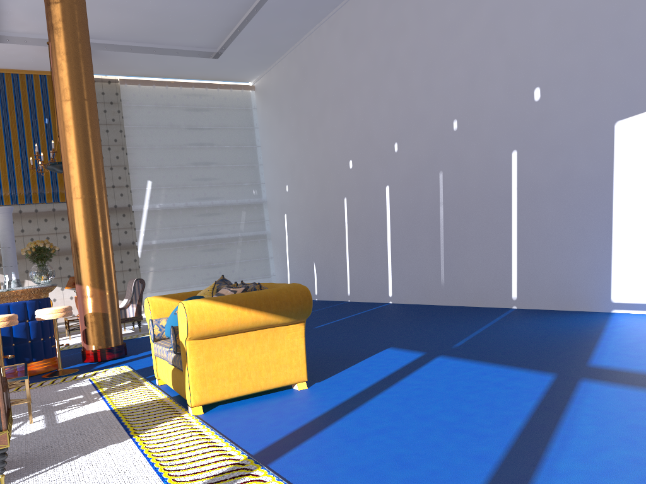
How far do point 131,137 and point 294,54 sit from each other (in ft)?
14.3

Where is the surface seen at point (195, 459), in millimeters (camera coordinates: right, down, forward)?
(-769, 1167, 3081)

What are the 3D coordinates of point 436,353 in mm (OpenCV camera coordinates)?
(958, 997, 5295)

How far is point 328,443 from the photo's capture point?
10.2 feet

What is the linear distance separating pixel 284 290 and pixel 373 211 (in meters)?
6.51

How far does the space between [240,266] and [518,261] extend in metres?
8.50

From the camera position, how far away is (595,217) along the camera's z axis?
21.5ft

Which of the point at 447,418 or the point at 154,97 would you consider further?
the point at 154,97

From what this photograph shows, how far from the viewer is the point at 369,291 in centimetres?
1101

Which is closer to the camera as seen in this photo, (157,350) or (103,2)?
(157,350)

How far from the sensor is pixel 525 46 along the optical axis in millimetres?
7196

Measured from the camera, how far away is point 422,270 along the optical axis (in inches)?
373

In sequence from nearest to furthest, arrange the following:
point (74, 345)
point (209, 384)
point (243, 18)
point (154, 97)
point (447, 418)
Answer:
point (447, 418) → point (209, 384) → point (74, 345) → point (243, 18) → point (154, 97)

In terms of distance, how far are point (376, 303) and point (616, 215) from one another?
5.15 metres

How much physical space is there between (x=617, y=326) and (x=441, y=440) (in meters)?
3.45

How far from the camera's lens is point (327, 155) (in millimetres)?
11955

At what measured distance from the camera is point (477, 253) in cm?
830

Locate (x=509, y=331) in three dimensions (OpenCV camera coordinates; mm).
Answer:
(1880, 898, 6033)

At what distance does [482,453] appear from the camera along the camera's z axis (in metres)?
2.73

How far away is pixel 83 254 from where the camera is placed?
7115 mm

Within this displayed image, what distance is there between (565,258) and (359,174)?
4.88m

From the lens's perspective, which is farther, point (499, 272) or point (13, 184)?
point (13, 184)

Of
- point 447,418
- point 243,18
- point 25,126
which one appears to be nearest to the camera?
point 447,418
